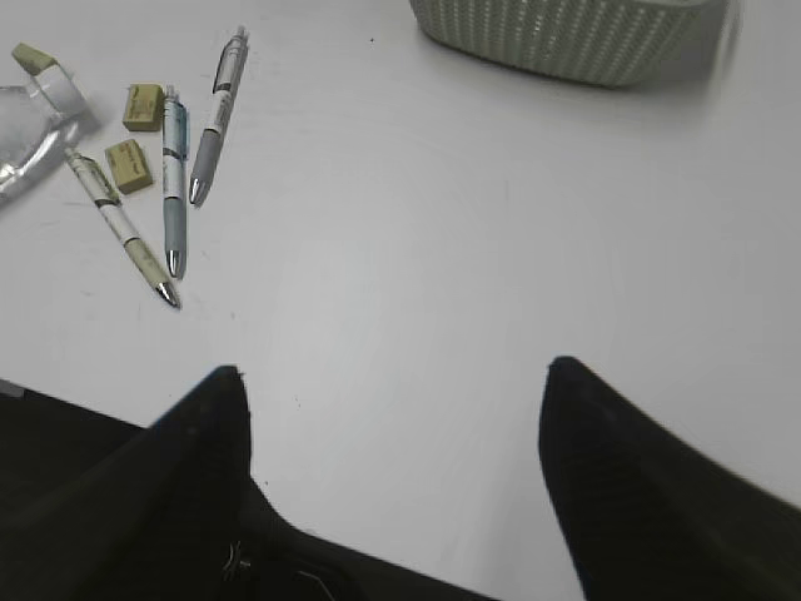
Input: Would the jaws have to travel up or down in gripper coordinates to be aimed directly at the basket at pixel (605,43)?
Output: up
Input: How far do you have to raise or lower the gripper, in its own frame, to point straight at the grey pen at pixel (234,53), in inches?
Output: 1.4 up
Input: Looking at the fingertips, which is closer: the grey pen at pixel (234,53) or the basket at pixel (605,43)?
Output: basket
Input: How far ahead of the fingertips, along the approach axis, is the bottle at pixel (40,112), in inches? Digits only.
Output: 13.9
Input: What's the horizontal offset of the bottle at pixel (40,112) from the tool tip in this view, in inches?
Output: 9.7 left
